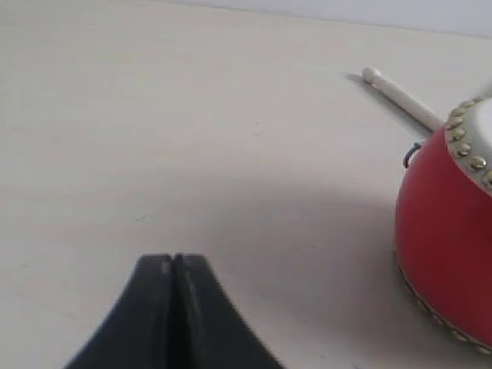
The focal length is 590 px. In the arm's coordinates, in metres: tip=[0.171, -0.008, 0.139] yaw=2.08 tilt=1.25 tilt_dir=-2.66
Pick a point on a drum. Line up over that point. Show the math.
Drum: at (478, 220)
Where the gripper would land: below the image
Gap right in the image ~ 0.154 m
Gap up in the image ~ 0.127 m
Image right, in the arm's axes = (cos(yaw), sin(yaw)) = (cos(2.08), sin(2.08)) = (-0.487, 0.873)
Image up, in the arm's axes = (-sin(yaw), cos(yaw)) = (-0.873, -0.487)
Move = gap right * image right + gap up * image up = 0.154 * (-0.487, 0.873) + 0.127 * (-0.873, -0.487) = (-0.186, 0.073) m
Goal = tip + move = (0.171, -0.008) + (-0.186, 0.073) = (-0.015, 0.065) m
Distance to move = sqrt((-0.186)**2 + 0.073**2) = 0.200 m
Lined up before moving (within 0.02 m)? 0.200 >= 0.02, so no
